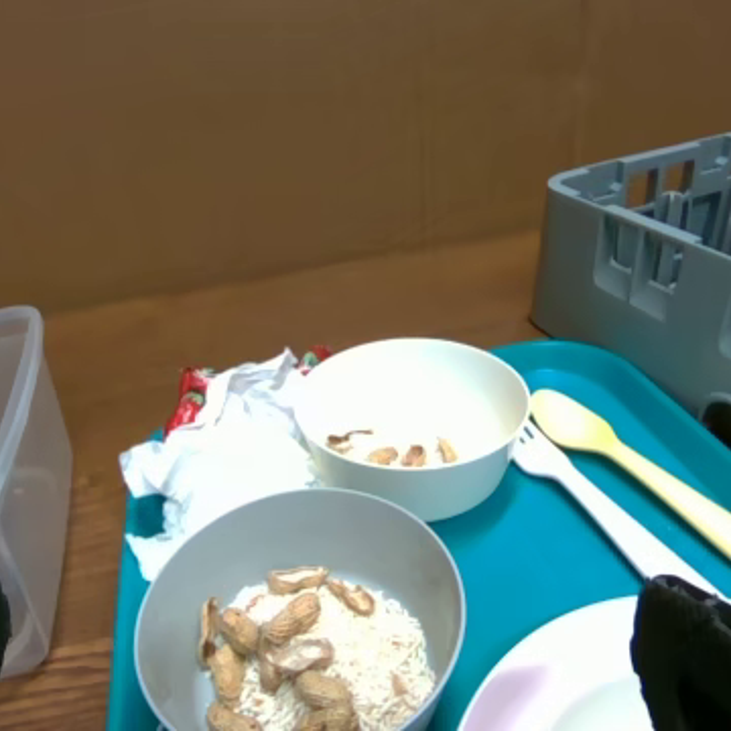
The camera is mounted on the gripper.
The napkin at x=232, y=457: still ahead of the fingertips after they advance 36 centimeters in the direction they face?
No.

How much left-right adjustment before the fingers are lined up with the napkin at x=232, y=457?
Left: 4.3 centimeters.

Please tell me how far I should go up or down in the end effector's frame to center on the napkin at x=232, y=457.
Down: 10.9 centimeters.

